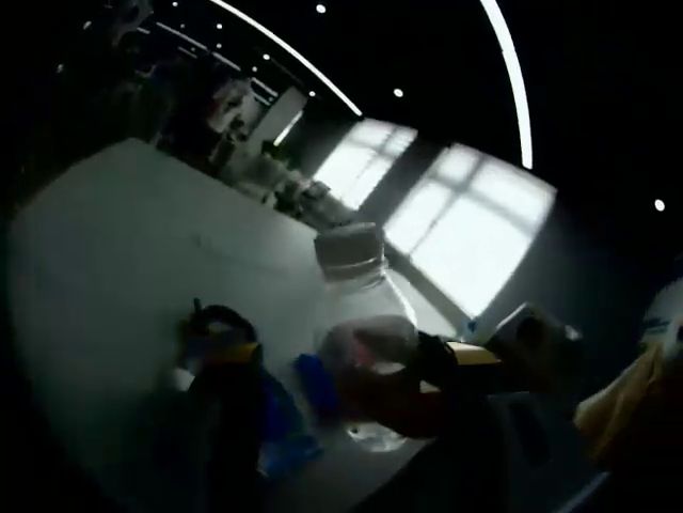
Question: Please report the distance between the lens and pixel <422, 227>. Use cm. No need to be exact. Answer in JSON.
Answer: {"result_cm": 267}

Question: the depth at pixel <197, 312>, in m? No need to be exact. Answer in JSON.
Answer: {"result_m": 0.28}

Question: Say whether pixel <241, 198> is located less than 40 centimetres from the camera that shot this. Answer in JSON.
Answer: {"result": false}

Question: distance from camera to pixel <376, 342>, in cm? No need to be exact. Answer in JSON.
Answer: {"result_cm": 10}

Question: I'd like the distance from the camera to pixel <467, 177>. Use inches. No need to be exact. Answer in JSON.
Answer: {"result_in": 98}

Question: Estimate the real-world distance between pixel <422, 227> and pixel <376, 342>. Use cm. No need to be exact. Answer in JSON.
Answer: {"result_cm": 273}

